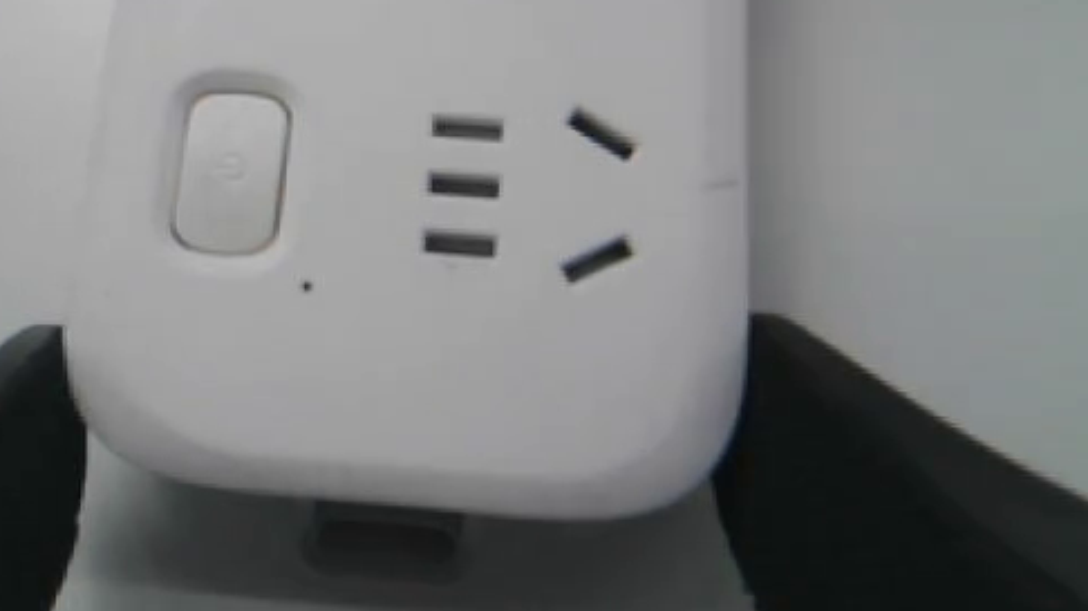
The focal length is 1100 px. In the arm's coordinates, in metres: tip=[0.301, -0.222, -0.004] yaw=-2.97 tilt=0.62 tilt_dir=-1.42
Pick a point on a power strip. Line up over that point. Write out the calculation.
Power strip: pixel (413, 233)
Spot straight below the gripper: (407, 445)
Offset right in the image ≈ 0.000 m
Offset up in the image ≈ 0.019 m
Image right, in the arm's axes = (cos(yaw), sin(yaw)) = (cos(-2.97), sin(-2.97)) = (-0.985, -0.171)
Image up, in the arm's axes = (-sin(yaw), cos(yaw)) = (0.171, -0.985)
Move = offset right × image right + offset up × image up = 0.000 × (-0.985, -0.171) + 0.019 × (0.171, -0.985) = (0.003, -0.019) m
Goal = tip + move = (0.301, -0.222) + (0.003, -0.019) = (0.304, -0.241) m
Length of the move = √(0.003² + (-0.019)²) = 0.019 m
Lined up to begin with (within 0.02 m)? 0.019 < 0.02, so yes
